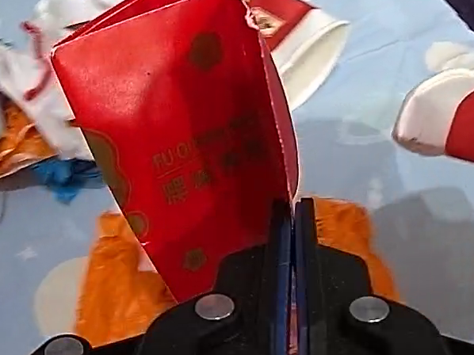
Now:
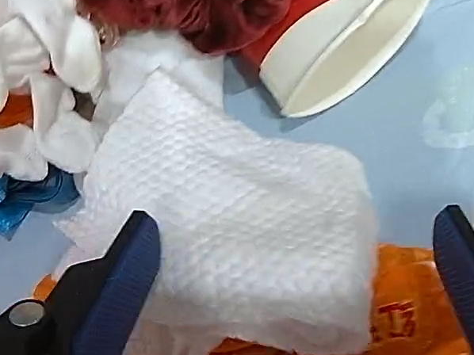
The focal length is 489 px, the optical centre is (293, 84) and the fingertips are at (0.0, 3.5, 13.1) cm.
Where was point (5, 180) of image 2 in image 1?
[72, 161]
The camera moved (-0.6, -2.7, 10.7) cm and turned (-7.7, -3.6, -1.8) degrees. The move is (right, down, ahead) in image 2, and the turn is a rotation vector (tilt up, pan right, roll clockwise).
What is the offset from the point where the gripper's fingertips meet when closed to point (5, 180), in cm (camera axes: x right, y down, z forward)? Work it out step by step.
Same point in image 1: (72, 161)
Lens distortion: too large to triangulate
Depth ≈ 14.3 cm
Right of the camera ≈ -9.8 cm
Down from the camera ≈ 3.3 cm
Offset = (right, down, depth) - fingertips = (-9.8, 3.3, 14.3) - (0.0, 3.5, 13.1) = (-9.8, -0.2, 1.2) cm
Would the fingertips close on that exact spot? no
